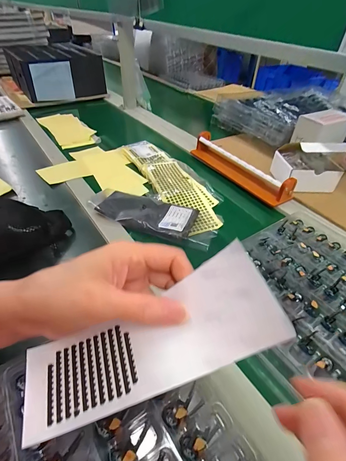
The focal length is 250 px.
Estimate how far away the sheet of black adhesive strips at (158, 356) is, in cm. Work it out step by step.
Edge pixels: (21, 445), (281, 306)
Real size ≈ 19.8 cm
Size in pixels = sqrt((281 - 21)^2 + (445 - 306)^2) = 295 px
Distance = focal length * real size / size in pixels = 250 * 19.8 / 295 = 16.8 cm
